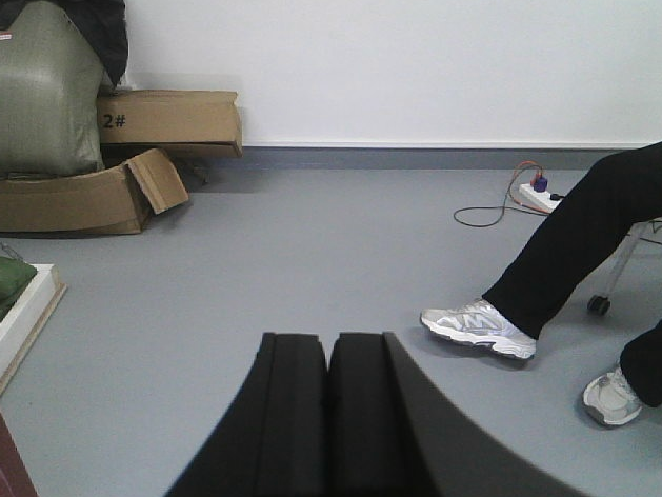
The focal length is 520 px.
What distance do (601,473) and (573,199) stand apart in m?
0.643

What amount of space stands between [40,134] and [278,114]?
3.066ft

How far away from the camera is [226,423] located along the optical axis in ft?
0.304

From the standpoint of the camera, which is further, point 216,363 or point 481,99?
point 481,99

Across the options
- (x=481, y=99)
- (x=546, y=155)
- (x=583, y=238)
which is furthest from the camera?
(x=546, y=155)

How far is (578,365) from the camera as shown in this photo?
1389 mm

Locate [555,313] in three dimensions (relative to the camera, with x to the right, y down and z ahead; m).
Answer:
(0.592, 0.171, 1.393)

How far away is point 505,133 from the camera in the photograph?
228.8cm

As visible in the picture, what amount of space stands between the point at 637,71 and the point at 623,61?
0.259ft

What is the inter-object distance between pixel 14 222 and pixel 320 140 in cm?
121.9

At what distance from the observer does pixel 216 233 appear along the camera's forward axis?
1.884 meters

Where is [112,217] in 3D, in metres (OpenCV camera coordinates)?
(-0.755, -0.108, 1.797)

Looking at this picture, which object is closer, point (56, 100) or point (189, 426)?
point (189, 426)

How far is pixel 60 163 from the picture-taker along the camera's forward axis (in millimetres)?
1646

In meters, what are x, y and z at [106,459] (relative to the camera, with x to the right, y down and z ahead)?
(-0.474, 0.447, 1.121)

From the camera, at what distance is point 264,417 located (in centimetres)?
9.3

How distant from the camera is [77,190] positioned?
67.01 inches

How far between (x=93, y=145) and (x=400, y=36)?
120.8cm

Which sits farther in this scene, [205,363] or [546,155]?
[546,155]

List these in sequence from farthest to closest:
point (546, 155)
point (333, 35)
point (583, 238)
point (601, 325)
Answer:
point (546, 155)
point (333, 35)
point (601, 325)
point (583, 238)

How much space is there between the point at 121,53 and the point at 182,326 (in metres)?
1.091

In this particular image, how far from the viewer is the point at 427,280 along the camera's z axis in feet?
5.521

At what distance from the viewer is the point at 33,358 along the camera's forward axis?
1.357m
